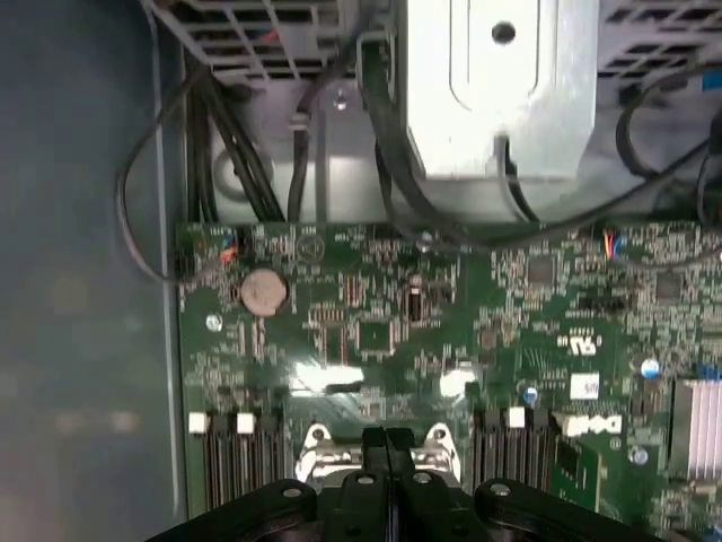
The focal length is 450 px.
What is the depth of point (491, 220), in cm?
20.8
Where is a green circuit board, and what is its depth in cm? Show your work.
Position in the image: (389, 332)
Edge pixels: (180, 369), (676, 383)
Apparent size = sqrt((676 - 180)**2 + (383 - 369)**2) = 496 px
Physical size ~ 22.8 cm
Distance from the camera = focal length * physical size / apparent size = 450 * 22.8 / 496 = 20.7 cm
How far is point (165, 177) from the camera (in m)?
0.193
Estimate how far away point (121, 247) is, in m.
0.159
